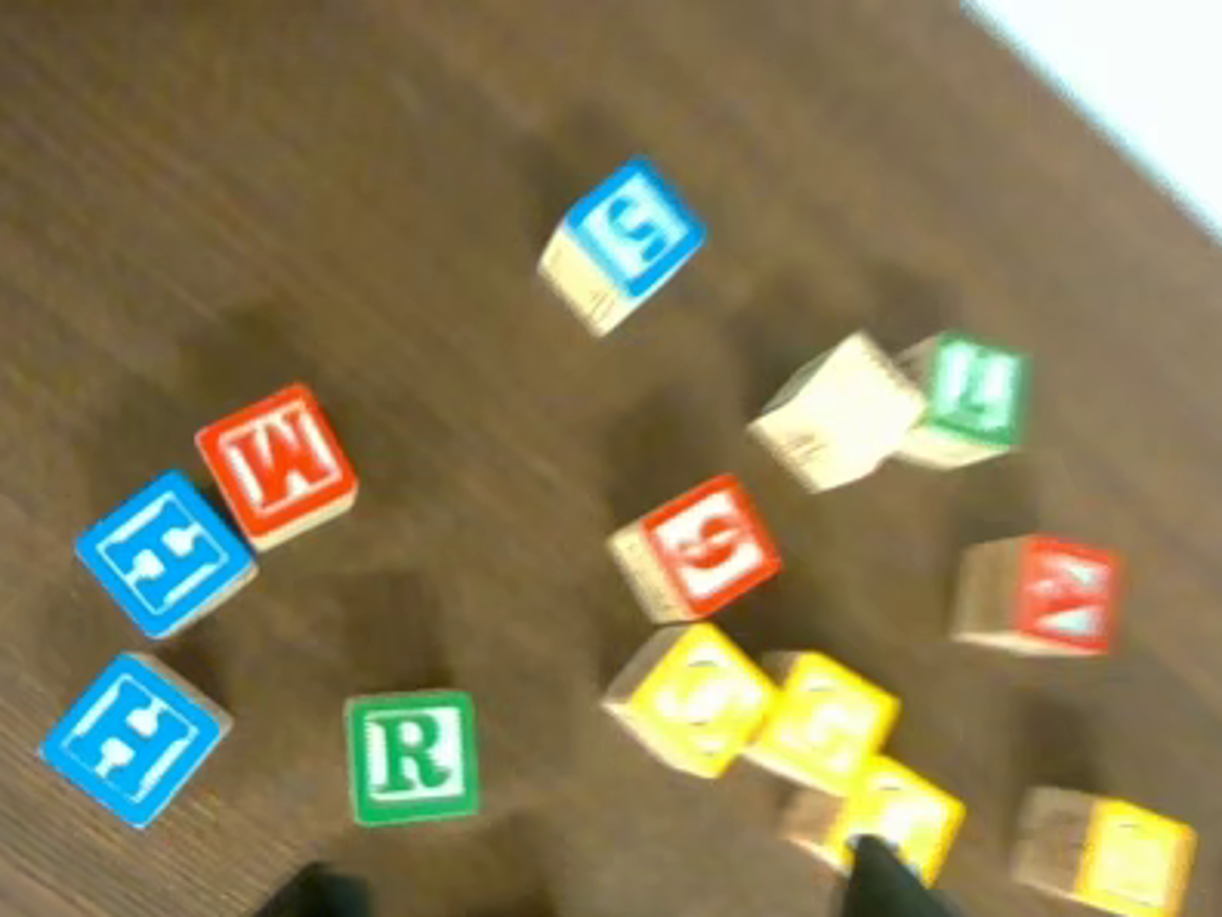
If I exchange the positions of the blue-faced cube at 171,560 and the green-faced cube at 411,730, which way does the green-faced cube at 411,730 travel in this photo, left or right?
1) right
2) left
2
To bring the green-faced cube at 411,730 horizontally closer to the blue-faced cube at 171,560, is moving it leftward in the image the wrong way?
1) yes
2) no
2
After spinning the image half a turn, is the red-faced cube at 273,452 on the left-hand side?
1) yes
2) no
2
